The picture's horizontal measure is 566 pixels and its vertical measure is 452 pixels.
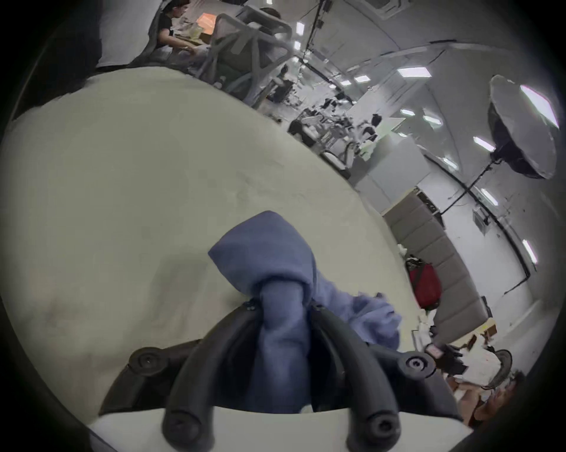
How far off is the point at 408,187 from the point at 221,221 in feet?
12.73

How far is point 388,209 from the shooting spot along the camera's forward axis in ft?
4.05

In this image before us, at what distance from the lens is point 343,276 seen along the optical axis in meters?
0.32

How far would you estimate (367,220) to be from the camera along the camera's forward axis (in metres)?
0.76

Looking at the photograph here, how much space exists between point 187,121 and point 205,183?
8.85 inches

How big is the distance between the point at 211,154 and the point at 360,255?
1.470 ft

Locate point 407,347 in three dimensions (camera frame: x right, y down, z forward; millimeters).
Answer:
(370, 362, 322)

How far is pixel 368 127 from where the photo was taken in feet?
7.69

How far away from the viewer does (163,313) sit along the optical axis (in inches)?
4.31

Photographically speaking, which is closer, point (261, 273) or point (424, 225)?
point (261, 273)

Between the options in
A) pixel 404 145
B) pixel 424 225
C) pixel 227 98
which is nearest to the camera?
pixel 227 98

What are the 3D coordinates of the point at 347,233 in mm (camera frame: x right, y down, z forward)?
(188, 21, 471)

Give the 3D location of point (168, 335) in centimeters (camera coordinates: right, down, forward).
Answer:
(-9.8, 9.3, 10.1)

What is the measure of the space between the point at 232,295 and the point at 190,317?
0.05m

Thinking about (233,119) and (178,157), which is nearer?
(178,157)

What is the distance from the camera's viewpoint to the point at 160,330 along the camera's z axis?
9.9 centimetres

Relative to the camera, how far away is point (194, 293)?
14.0cm

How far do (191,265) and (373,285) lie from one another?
0.43m

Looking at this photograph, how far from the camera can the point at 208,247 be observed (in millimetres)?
179

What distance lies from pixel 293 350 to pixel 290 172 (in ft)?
1.51

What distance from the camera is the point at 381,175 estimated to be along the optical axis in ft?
9.42

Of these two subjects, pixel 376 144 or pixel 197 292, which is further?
pixel 376 144

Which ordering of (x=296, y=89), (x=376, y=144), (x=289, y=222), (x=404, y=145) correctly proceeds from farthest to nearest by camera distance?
(x=296, y=89)
(x=376, y=144)
(x=404, y=145)
(x=289, y=222)
